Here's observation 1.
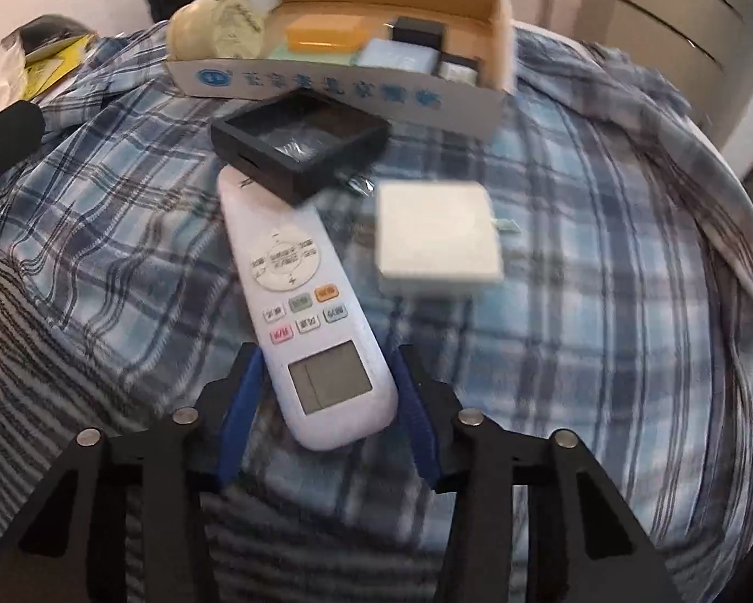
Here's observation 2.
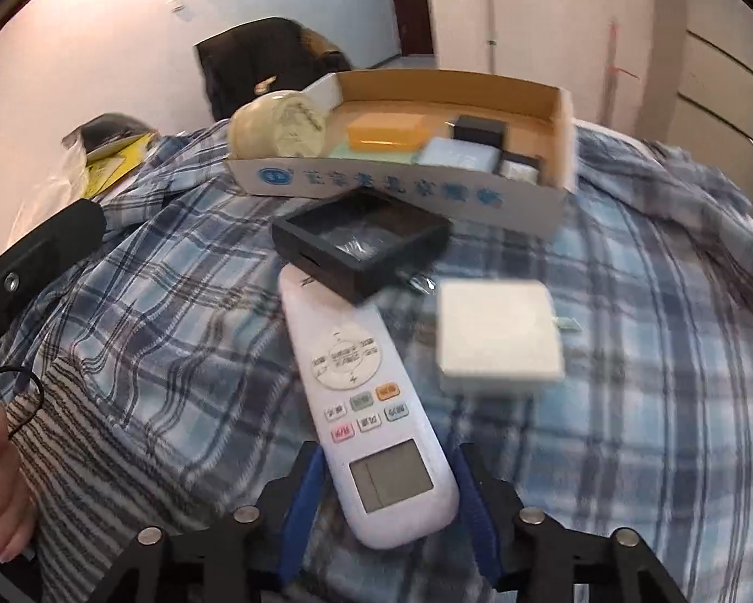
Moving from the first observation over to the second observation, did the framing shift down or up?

up

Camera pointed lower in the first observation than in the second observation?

yes

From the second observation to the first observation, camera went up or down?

down

